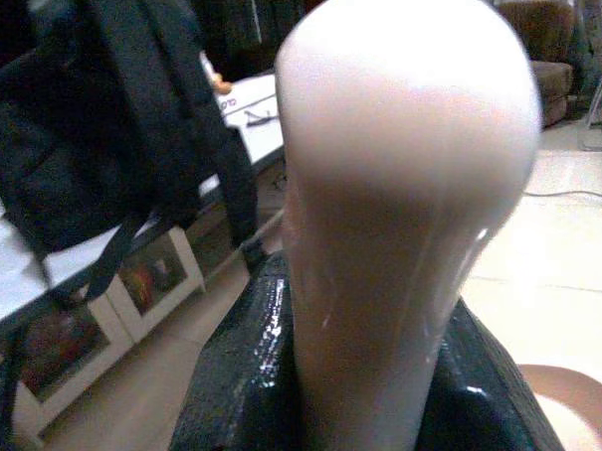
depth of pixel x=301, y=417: 61 millimeters
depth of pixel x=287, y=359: 58 millimeters
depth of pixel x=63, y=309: 411 millimeters
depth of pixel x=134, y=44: 394 millimeters
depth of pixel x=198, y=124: 450 millimeters
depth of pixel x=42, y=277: 427 millimeters
